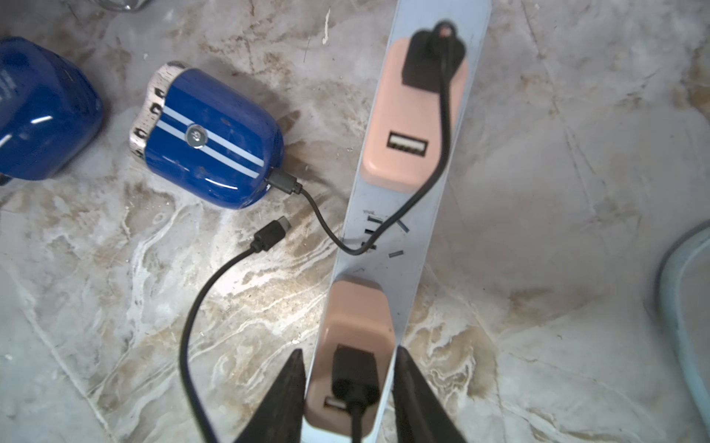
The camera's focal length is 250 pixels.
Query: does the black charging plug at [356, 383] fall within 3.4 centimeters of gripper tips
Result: Yes
